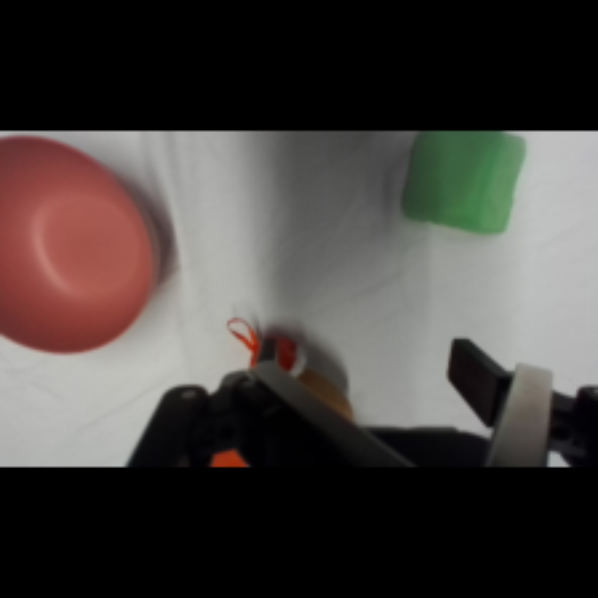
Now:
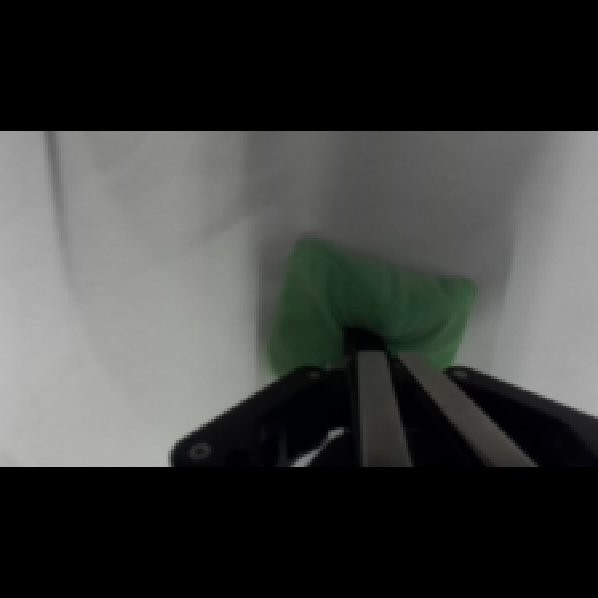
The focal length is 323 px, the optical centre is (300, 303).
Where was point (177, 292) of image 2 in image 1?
[344, 180]
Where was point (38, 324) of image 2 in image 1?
[265, 213]
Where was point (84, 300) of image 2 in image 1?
[291, 194]
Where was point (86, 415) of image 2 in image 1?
[295, 266]
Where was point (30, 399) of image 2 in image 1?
[262, 260]
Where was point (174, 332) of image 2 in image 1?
[344, 205]
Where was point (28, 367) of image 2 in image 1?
[260, 240]
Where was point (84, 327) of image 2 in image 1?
[291, 210]
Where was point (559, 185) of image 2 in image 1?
out of view
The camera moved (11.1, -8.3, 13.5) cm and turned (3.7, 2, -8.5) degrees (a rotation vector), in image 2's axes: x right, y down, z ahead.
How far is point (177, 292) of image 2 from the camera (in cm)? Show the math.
Match in image 1: (344, 180)
Lens distortion: small
With the camera's turn undone = (344, 180) rotated by (-3.7, -2, 8.5) degrees = (347, 211)
Disparity in x = 347 - 177 = 170 px
Pixels from centre = 347 - 300 = 47 px
Depth = (focal length * move right - pixels from centre * move ahead) / disparity = (323 * 11.1 - 47 * 13.5) / 170 = (3585.3 - 634.5) / 170 = 2950.8 / 170 = 17.4 cm
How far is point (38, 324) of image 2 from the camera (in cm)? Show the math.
Match in image 1: (265, 213)
Lens distortion: small
With the camera's turn undone = (265, 213) rotated by (-3.7, -2, 8.5) degrees = (266, 230)
Disparity in x = 266 - 38 = 228 px
Pixels from centre = 266 - 300 = -34 px
Depth = (focal length * move right - pixels from centre * move ahead) / disparity = (323 * 11.1 - (-34) * 13.5) / 228 = (3585.3 - (-459)) / 228 = 4044.3 / 228 = 17.7 cm
